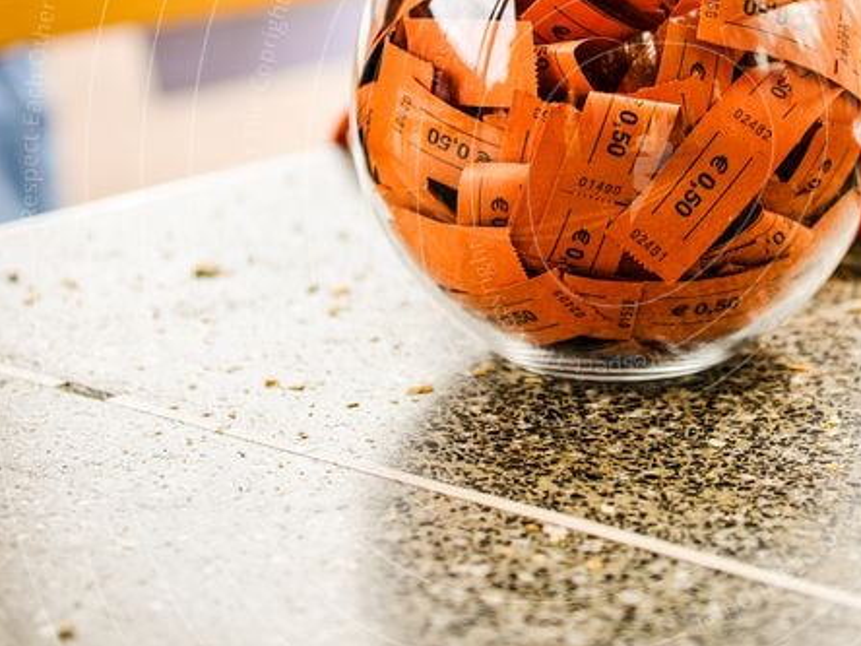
1. How wide does the hand have to open to take the orange paper ticket at (720, 167)?
About 1.2 inches
